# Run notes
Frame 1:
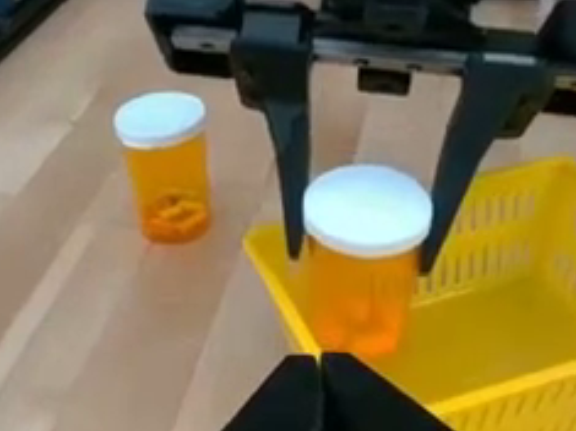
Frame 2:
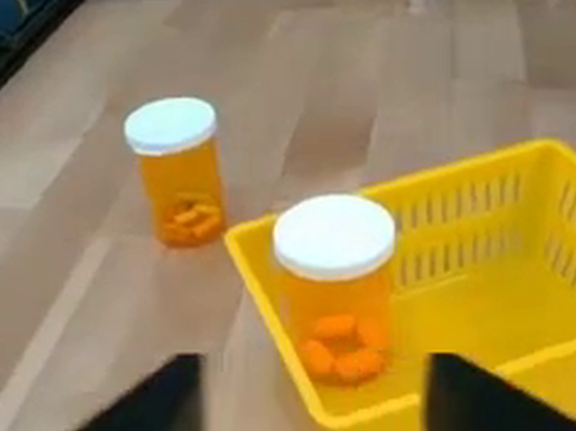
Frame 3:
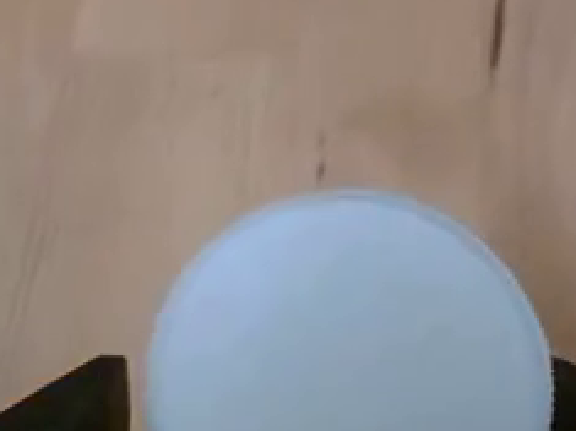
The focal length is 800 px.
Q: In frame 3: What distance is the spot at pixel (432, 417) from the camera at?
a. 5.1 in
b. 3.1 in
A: b.
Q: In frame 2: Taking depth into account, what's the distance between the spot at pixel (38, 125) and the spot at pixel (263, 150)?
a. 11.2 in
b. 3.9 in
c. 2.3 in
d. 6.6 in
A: d.
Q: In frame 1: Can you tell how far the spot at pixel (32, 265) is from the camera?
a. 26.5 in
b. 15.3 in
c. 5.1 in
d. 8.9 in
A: b.
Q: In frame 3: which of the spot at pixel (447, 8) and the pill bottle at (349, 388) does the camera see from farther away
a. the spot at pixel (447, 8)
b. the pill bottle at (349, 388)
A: a.
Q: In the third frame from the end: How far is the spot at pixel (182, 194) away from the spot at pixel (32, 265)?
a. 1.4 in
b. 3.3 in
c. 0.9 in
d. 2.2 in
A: b.
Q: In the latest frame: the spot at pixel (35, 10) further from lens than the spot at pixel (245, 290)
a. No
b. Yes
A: b.
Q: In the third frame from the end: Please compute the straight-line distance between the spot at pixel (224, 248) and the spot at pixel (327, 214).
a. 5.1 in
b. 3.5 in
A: a.
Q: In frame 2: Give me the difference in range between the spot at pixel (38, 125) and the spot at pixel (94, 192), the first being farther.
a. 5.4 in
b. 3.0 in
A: b.
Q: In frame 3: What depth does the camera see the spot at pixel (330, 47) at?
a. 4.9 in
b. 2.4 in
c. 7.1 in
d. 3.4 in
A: c.
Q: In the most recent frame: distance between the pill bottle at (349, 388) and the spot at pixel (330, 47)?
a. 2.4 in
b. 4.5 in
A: b.
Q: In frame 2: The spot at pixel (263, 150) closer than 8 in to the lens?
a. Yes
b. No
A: b.
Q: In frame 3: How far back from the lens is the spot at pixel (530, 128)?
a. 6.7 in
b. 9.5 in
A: a.
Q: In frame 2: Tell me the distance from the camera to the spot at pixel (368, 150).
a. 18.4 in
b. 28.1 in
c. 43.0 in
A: a.
